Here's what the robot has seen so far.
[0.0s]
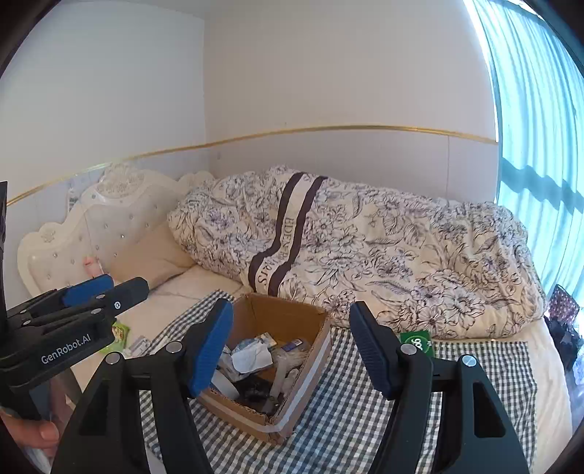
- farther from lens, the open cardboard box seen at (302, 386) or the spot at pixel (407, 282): The spot at pixel (407, 282).
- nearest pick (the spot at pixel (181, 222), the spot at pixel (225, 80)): The spot at pixel (181, 222).
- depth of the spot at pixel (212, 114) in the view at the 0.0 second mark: 153.8 centimetres.
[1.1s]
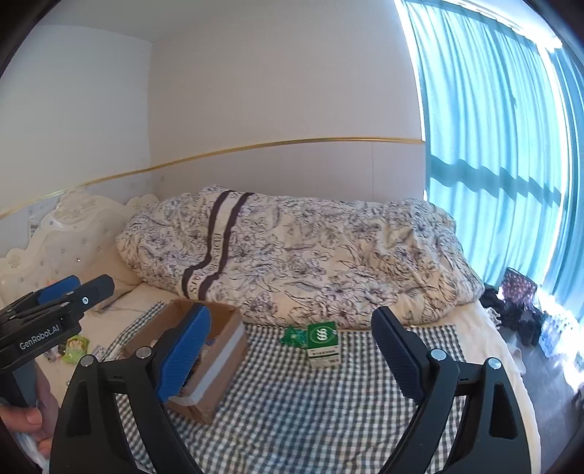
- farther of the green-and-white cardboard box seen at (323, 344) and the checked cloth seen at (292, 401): The green-and-white cardboard box.
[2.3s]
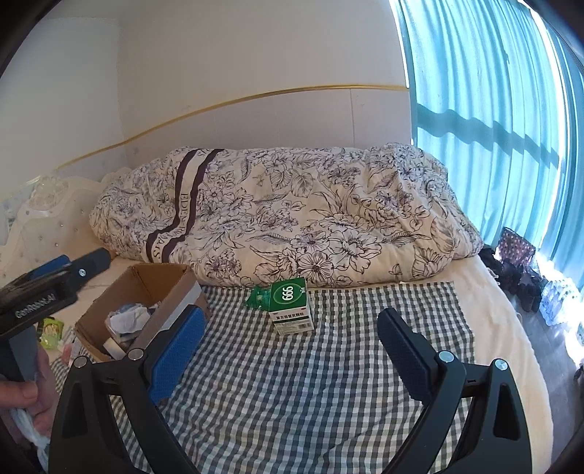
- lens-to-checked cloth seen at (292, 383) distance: 34.8 centimetres.
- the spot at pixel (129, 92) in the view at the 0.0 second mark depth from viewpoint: 95.3 centimetres.
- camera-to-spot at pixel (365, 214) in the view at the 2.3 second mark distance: 60.2 centimetres.
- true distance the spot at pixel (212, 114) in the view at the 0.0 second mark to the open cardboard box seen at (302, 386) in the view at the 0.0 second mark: 190.3 centimetres.
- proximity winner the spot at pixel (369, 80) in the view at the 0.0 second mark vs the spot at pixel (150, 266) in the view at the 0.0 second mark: The spot at pixel (150, 266) in the view at the 0.0 second mark.
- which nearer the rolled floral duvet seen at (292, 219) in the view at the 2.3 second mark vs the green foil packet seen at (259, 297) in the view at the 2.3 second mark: The green foil packet.
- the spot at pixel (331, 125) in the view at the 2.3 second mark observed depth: 108.7 centimetres.
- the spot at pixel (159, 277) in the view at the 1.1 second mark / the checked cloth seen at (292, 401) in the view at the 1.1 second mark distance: 73.0 centimetres.
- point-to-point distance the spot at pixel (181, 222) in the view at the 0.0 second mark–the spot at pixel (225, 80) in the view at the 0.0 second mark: 126.1 centimetres.
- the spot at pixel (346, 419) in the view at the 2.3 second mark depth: 26.9 centimetres.
